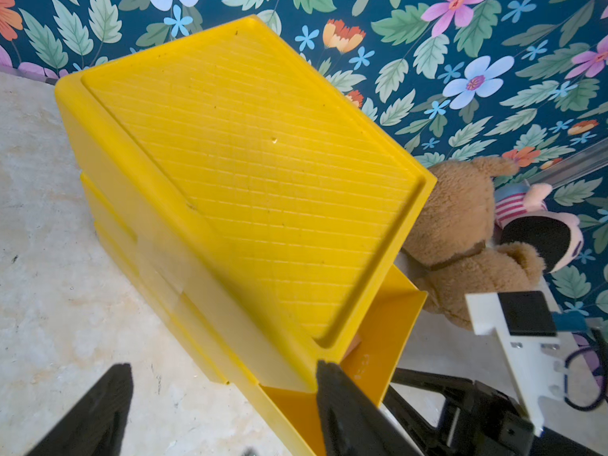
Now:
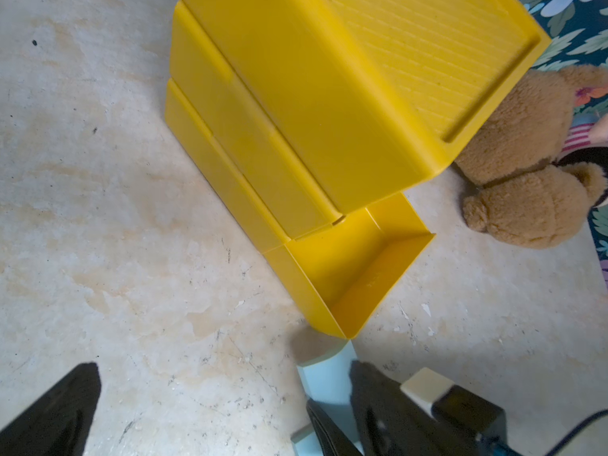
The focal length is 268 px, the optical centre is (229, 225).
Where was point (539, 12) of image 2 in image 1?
[448, 106]
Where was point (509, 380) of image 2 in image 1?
out of view
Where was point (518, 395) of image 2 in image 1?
out of view
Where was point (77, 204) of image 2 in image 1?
out of view
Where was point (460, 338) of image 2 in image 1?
hidden
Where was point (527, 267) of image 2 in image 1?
[494, 345]
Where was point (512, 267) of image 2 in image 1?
[478, 347]
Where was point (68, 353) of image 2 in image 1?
out of view
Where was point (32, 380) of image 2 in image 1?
out of view
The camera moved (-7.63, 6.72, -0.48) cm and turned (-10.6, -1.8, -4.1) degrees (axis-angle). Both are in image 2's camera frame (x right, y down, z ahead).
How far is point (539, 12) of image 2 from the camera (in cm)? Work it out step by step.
In image 1: (448, 106)
Lens distortion: small, but non-square pixels can throw off triangulation
Estimated depth ≈ 43.4 cm
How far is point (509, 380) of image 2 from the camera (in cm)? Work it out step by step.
In image 1: out of view, so can't triangulate
Estimated depth ≈ 39.3 cm
